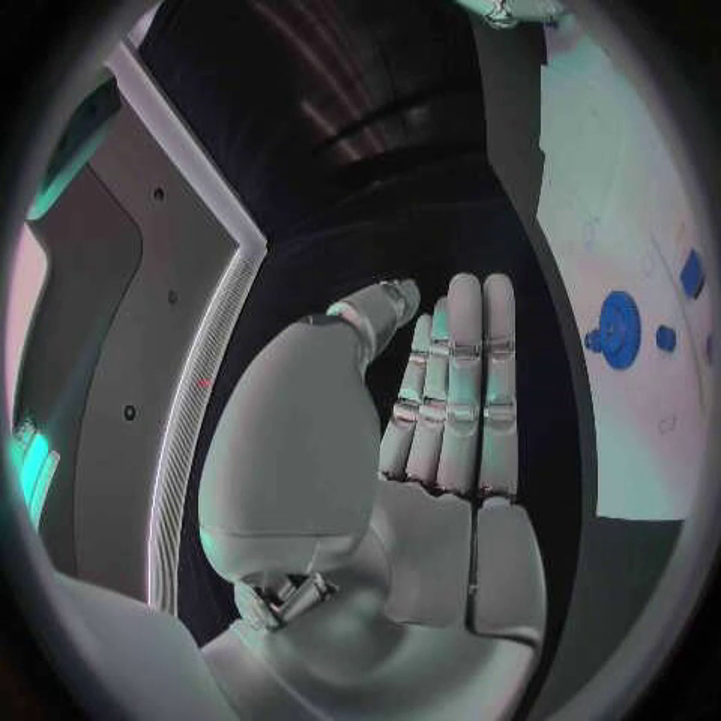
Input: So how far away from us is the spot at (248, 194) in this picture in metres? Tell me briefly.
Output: About 1.33 m.
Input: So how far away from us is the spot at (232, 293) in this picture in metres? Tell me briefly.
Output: About 1.35 m.
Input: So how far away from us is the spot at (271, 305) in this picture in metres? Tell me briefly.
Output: About 1.21 m.
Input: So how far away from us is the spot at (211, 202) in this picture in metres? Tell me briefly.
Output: About 1.13 m.
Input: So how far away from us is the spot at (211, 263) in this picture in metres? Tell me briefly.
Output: About 1.22 m.
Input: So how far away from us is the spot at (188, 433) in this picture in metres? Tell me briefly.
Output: About 1.05 m.
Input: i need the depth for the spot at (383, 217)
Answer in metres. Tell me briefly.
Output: 0.98 m, roughly.
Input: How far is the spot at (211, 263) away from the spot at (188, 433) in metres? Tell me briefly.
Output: Around 1.00 m, point to point.
